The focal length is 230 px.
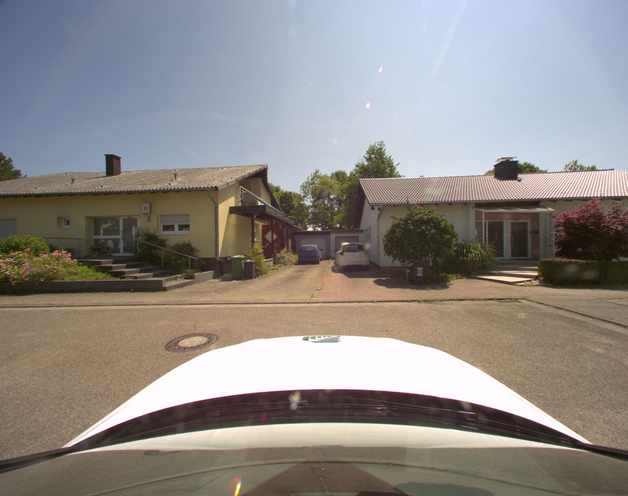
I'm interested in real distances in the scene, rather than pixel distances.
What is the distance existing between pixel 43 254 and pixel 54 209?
507 centimetres

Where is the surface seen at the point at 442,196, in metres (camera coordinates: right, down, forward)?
(6.78, -2.72, 12.82)

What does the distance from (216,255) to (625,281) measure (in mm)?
16158

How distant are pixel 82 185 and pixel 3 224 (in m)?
4.28

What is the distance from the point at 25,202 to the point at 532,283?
2337 centimetres

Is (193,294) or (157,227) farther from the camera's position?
(157,227)

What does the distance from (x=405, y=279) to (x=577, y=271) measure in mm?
5737

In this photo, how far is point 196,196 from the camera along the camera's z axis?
1127 cm

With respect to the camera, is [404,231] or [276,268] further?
[276,268]

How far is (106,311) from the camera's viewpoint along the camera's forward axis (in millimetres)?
5535

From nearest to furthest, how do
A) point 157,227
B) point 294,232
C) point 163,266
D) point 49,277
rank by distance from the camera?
point 49,277, point 163,266, point 157,227, point 294,232

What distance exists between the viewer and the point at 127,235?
11965mm

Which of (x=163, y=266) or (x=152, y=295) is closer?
(x=152, y=295)

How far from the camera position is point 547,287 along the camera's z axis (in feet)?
26.7

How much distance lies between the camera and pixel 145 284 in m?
7.93

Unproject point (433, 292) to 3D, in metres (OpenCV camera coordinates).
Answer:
(3.63, 1.42, 7.40)

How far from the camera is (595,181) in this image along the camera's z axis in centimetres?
1426

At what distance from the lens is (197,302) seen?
252 inches

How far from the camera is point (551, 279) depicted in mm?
8499

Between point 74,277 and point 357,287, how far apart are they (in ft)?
32.4

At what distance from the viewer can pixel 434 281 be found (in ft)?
29.6

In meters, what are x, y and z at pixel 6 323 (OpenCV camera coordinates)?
(-6.26, 1.52, 4.73)

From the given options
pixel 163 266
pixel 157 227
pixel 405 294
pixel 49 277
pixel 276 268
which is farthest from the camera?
pixel 276 268
